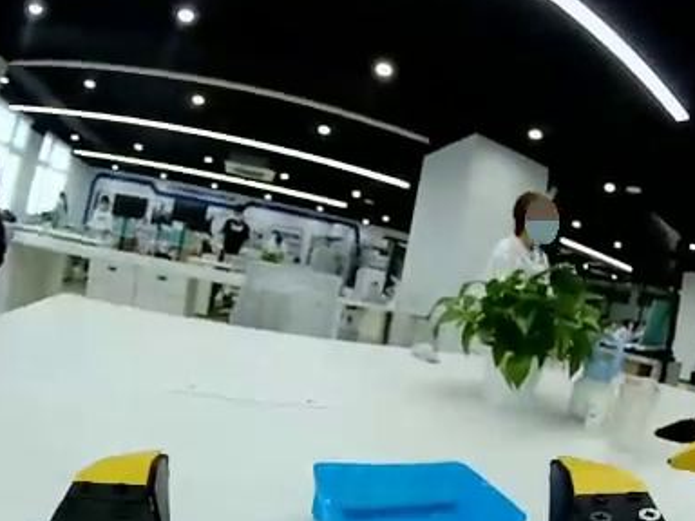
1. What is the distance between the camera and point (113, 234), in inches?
177.4 in, roughly.
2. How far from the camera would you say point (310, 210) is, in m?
That's 5.118 m.
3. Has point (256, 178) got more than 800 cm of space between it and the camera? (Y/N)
N
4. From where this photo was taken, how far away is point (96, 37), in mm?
Roughly 2451 mm.
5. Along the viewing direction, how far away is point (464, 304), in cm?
It's roughly 84.0 cm from the lens.
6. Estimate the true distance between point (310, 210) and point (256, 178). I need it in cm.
roughly 86.6 cm
